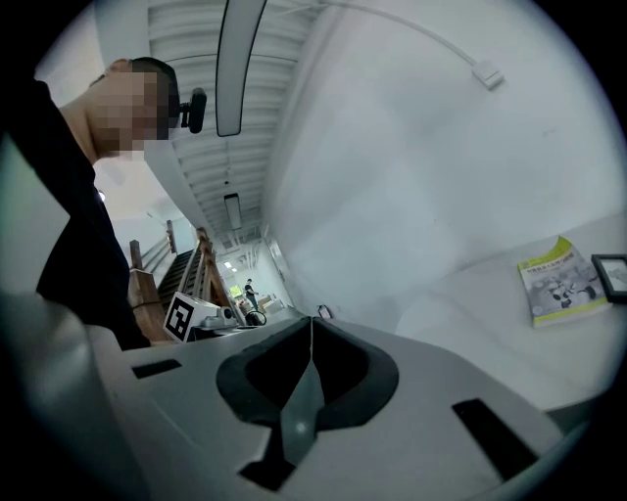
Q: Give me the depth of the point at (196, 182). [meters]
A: ~1.515 m.
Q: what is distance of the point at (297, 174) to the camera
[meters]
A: ~1.327 m.
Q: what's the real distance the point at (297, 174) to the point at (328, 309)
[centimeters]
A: ~165.5 cm.
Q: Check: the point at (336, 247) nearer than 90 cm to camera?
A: No.
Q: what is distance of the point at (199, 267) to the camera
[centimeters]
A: ~150.5 cm.
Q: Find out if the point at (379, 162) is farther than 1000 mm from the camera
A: No.
